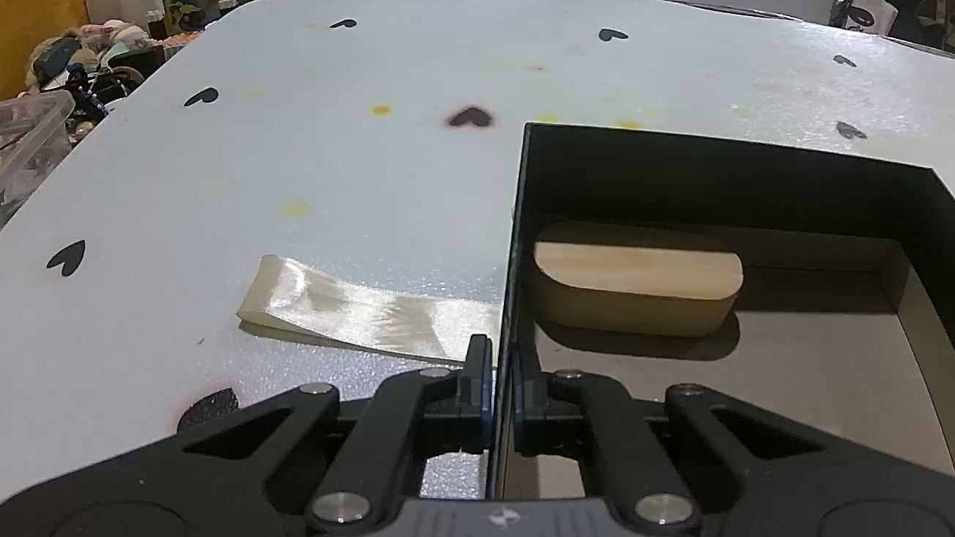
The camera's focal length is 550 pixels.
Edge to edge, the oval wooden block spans 4.4 cm.
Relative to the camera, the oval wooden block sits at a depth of 20.9 cm.
